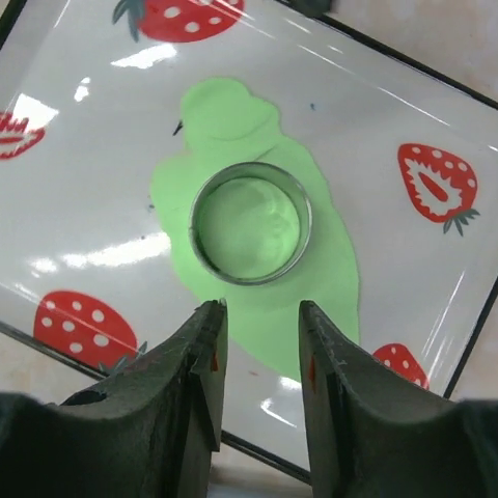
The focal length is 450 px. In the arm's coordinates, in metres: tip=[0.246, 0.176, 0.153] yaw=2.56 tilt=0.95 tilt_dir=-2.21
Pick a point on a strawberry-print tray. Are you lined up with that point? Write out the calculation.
Strawberry-print tray: pixel (111, 80)
Going straight down, the gripper lands at: (245, 300)
Error right in the image ≈ -0.089 m
Error up in the image ≈ 0.143 m
Image right, in the arm's axes = (cos(yaw), sin(yaw)) = (cos(2.56), sin(2.56)) = (-0.836, 0.549)
Image up, in the arm's axes = (-sin(yaw), cos(yaw)) = (-0.549, -0.836)
Move = error right * image right + error up * image up = -0.089 * (-0.836, 0.549) + 0.143 * (-0.549, -0.836) = (-0.004, -0.168) m
New position = tip + move = (0.246, 0.176) + (-0.004, -0.168) = (0.242, 0.008) m
Length of the move = sqrt((-0.004)^2 + (-0.168)^2) = 0.168 m
Lined up (within 0.02 m)? 0.168 >= 0.02, so no
